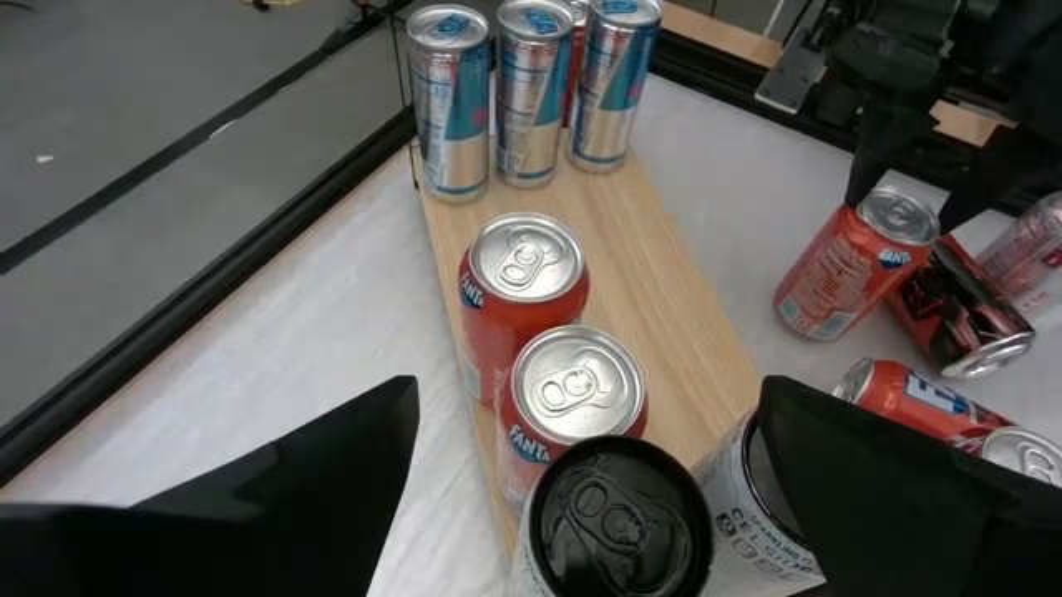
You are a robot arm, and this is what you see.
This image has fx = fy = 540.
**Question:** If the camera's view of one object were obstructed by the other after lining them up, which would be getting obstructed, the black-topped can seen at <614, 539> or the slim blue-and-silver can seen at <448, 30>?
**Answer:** the slim blue-and-silver can

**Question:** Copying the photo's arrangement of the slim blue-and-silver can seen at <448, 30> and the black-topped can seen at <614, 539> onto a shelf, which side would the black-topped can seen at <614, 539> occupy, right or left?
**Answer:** right

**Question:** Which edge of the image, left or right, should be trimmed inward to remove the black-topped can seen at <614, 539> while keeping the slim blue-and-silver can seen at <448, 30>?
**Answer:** right

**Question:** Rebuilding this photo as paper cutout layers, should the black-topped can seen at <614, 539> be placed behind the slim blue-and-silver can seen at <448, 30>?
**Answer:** no

